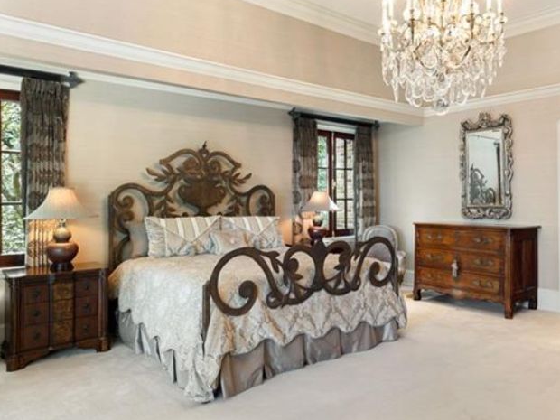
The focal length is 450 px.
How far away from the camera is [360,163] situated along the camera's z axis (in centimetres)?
713

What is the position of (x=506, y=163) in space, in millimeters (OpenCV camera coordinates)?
(3005, -610, 5677)

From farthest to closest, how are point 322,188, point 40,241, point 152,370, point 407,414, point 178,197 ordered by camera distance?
point 322,188 > point 178,197 > point 40,241 > point 152,370 > point 407,414

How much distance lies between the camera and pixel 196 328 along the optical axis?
11.1ft

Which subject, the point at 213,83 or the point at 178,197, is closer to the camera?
the point at 213,83

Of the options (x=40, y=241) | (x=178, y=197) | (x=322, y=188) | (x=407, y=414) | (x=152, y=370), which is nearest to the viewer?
(x=407, y=414)

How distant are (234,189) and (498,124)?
11.8 ft

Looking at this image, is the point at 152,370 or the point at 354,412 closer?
the point at 354,412

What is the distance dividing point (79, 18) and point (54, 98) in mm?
1069

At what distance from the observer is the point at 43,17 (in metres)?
3.80

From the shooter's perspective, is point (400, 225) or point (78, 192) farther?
point (400, 225)

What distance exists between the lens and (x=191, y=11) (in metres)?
4.52

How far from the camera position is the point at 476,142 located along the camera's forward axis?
6.03m

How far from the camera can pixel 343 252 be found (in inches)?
163

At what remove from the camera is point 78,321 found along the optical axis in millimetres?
4366

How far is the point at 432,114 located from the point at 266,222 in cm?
313

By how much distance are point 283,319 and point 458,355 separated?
162 centimetres

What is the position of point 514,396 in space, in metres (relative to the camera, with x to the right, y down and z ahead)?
(1.66, 1.31, 3.06)

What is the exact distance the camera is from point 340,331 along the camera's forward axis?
4059mm

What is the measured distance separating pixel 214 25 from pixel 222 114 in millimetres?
1393

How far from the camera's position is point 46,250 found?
453 cm

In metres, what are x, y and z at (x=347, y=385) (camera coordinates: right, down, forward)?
(0.52, 1.31, 3.40)

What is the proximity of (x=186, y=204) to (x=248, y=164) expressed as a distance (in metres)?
1.02
